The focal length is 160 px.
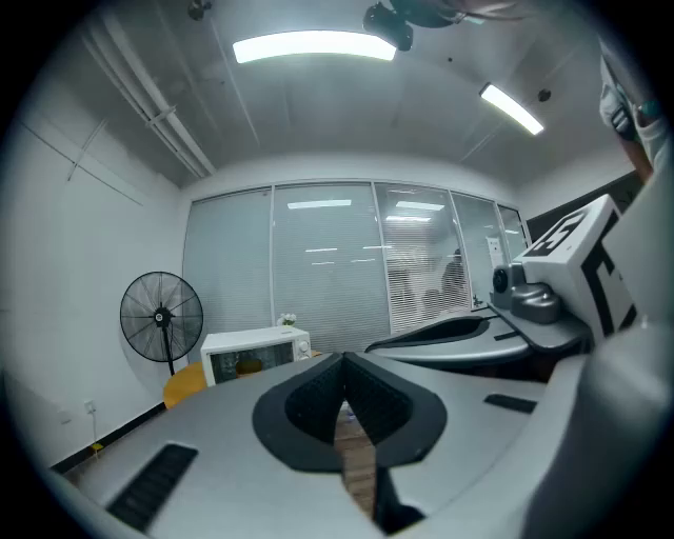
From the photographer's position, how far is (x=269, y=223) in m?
1.456

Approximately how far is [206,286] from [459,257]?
2.756 metres

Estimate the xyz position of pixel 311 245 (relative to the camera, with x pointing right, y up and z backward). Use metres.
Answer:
(-0.256, 0.236, -1.456)

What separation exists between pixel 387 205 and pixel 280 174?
1.212 meters

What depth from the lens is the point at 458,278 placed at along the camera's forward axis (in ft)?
5.089

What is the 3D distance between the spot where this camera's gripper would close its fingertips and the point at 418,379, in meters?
0.057

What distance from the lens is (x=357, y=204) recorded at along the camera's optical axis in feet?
5.107

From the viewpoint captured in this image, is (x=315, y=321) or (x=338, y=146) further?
(x=338, y=146)

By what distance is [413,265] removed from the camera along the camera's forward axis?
1514mm

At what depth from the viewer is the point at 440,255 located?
5.140ft

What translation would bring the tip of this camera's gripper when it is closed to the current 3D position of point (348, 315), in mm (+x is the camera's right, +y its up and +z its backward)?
(76, -344, -1284)

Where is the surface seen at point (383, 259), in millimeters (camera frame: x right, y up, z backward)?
(435, 112, -1494)

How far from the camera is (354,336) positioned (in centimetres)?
137.0

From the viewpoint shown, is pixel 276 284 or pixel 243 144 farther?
pixel 243 144

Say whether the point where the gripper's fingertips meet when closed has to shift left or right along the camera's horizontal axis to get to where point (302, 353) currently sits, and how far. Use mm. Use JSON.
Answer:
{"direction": "left", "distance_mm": 156}

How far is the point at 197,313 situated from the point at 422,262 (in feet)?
7.781

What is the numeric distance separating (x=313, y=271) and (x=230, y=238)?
36.38 inches

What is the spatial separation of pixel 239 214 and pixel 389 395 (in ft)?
6.093

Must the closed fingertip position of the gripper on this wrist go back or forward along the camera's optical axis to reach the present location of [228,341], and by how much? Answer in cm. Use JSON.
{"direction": "forward", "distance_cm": 38.7}

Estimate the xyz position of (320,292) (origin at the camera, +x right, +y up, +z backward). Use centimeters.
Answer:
(-16.0, -18.8, -140.3)

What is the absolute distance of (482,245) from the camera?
164.7cm

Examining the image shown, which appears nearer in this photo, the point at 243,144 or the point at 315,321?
the point at 315,321

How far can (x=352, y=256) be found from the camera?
58.01 inches

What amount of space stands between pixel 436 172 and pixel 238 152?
2593 mm

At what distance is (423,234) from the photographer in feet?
5.189
